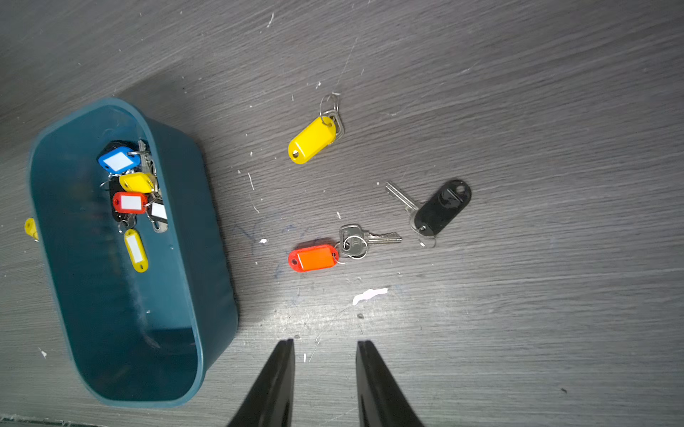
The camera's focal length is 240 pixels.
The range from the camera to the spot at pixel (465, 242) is 7.5 inches.
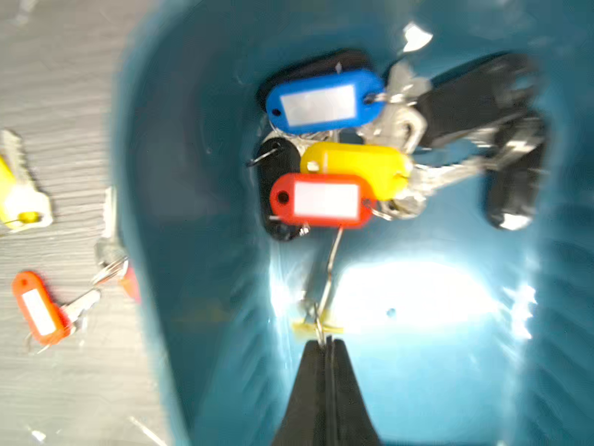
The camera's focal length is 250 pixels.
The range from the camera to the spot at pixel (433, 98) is 3.7 inches.
